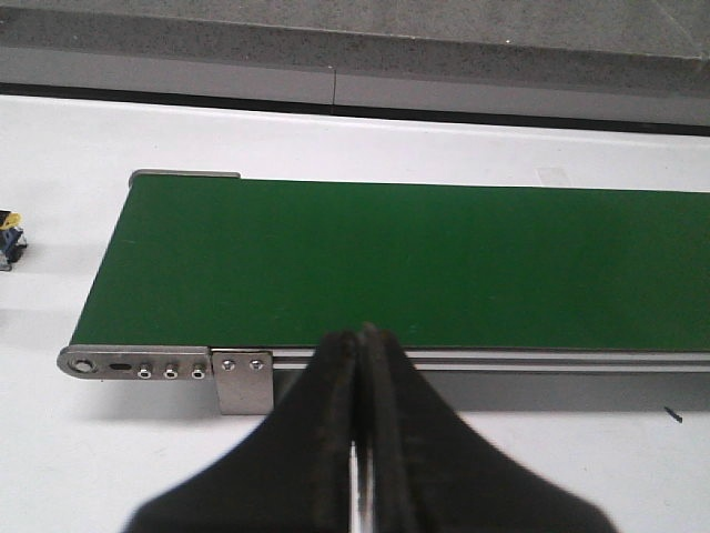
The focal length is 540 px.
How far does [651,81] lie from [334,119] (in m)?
0.336

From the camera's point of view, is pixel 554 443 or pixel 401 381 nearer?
pixel 401 381

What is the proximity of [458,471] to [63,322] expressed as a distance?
390mm

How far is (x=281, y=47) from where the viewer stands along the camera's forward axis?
549 mm

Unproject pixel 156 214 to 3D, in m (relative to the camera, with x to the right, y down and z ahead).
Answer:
(-0.137, -0.019, 0.376)

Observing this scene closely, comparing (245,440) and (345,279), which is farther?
(345,279)

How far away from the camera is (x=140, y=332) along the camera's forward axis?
0.306 m

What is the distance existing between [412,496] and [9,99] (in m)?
0.655

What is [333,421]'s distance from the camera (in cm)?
8.1

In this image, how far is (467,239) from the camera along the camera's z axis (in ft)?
1.250

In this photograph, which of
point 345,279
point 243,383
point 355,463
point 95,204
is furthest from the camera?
point 95,204

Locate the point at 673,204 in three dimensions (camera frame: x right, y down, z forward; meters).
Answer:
(0.247, -0.029, 0.426)

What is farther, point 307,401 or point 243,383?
point 243,383

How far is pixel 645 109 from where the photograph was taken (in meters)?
0.608

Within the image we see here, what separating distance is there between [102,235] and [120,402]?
0.519ft

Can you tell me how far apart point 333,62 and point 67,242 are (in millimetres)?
305

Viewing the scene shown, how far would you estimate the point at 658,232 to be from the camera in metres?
0.402

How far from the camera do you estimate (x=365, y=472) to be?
0.098 m

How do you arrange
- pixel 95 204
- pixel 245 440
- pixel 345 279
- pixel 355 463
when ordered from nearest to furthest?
1. pixel 245 440
2. pixel 355 463
3. pixel 345 279
4. pixel 95 204

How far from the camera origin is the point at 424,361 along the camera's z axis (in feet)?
1.048

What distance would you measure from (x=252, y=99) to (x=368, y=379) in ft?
1.788

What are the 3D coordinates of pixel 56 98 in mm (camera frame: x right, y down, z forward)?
(-318, -152, 582)

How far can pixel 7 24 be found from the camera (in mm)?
529
